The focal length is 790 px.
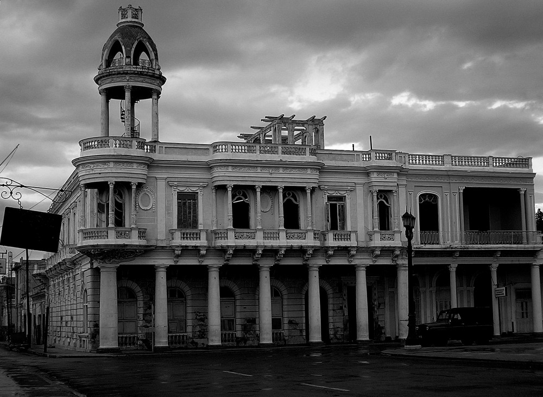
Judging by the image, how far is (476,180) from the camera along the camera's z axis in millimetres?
47375

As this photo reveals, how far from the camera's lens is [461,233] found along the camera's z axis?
46.7 metres

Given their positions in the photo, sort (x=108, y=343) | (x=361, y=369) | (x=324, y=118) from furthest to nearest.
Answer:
(x=324, y=118) → (x=108, y=343) → (x=361, y=369)

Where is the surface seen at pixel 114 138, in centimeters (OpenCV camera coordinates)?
(-802, -303, 4025)

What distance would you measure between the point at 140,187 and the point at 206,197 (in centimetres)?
363

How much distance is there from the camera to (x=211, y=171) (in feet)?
139

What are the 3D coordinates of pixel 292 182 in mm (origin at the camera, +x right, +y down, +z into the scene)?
(1135, -870, 42812)

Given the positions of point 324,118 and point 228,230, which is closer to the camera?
point 228,230

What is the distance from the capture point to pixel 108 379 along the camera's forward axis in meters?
21.9

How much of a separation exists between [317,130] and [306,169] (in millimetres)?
6221

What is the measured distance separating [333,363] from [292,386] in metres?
7.98

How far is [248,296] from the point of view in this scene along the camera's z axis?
44219 mm

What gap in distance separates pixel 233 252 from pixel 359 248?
7.30 metres

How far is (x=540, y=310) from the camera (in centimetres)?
4691

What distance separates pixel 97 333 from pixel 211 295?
6.28 meters

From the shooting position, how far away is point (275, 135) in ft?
157

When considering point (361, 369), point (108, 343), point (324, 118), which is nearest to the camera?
point (361, 369)

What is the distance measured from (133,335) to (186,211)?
712 centimetres

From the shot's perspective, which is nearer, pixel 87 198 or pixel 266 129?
pixel 87 198

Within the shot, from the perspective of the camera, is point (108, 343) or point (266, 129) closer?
point (108, 343)

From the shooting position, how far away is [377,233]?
4447 cm

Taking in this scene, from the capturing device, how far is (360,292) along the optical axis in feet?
144

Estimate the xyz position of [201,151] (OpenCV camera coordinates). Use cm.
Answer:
(-380, -254, 4262)
